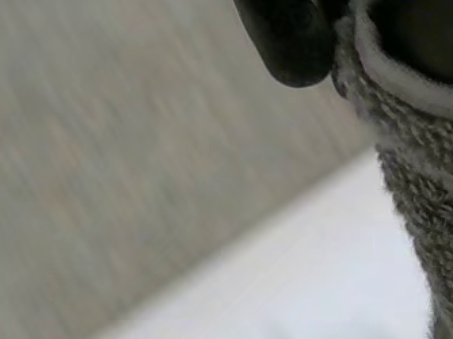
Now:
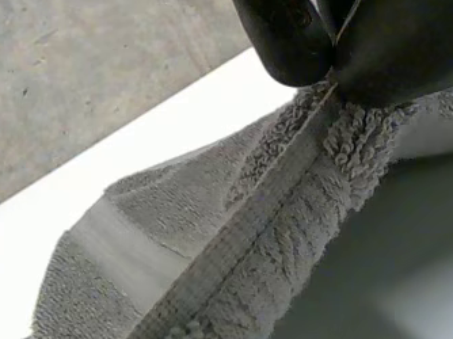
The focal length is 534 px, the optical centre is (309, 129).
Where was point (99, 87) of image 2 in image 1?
[240, 186]
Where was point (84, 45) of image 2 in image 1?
[225, 142]
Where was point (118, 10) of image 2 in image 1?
[259, 103]
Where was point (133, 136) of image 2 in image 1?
[276, 240]
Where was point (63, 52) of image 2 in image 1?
[204, 150]
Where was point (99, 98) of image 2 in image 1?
[240, 197]
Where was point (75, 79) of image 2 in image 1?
[216, 178]
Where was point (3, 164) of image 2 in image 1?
[144, 271]
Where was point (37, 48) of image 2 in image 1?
[179, 147]
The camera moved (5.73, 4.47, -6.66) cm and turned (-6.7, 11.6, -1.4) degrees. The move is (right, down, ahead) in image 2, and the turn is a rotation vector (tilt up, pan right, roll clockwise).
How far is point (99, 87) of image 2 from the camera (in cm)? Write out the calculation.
In image 1: (240, 186)
Lens distortion: small
With the camera's turn undone = (240, 186) rotated by (6.7, -11.6, 1.4) degrees = (125, 121)
Shift in y = 121 - 87 = 34 px
Pixels from centre = 121 - 129 = -8 px
Depth = (focal length · move down - pixels from centre · move ahead) / shift = (534 · 4.47 - (-8) · (-6.66)) / 34 = (2386.98 - 53.28) / 34 = 2333.7 / 34 = 68.6 cm
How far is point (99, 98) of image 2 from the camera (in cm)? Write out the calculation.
In image 1: (240, 197)
Lens distortion: small
With the camera's turn undone = (240, 197) rotated by (6.7, -11.6, 1.4) degrees = (125, 133)
Shift in y = 133 - 98 = 35 px
Pixels from centre = 133 - 129 = 4 px
Depth = (focal length · move down - pixels from centre · move ahead) / shift = (534 · 4.47 - 4 · (-6.66)) / 35 = (2386.98 - (-26.64)) / 35 = 2413.62 / 35 = 69.0 cm
